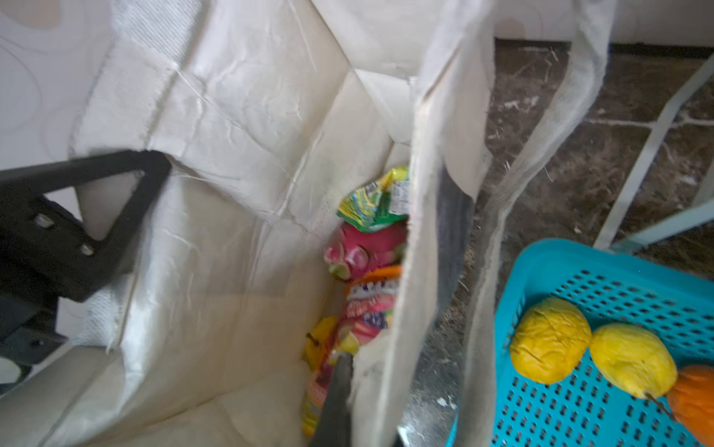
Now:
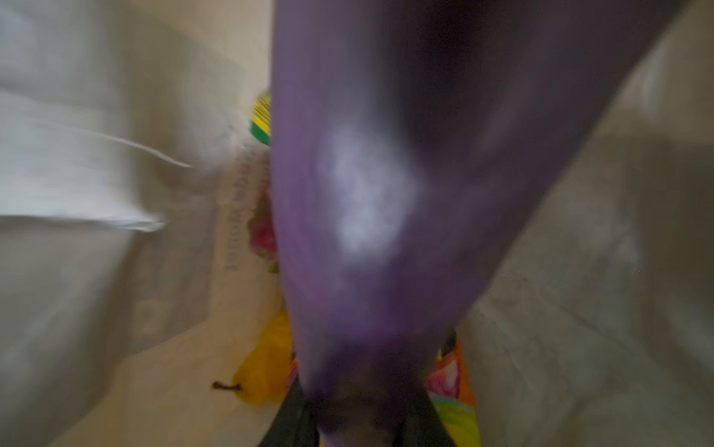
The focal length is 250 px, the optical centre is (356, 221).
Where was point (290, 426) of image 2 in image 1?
on the gripper
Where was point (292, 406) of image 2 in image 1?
on the gripper
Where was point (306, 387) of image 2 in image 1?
on the gripper
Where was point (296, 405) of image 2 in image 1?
on the gripper
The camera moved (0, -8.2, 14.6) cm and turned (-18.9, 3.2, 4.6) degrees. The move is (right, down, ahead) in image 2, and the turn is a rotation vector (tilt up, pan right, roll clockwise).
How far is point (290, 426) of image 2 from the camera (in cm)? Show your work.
Match in image 1: it moves with the camera, so can't triangulate
Depth by eye: about 6.0 cm
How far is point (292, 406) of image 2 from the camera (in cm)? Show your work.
Match in image 1: it moves with the camera, so can't triangulate
Depth by eye: about 6.7 cm
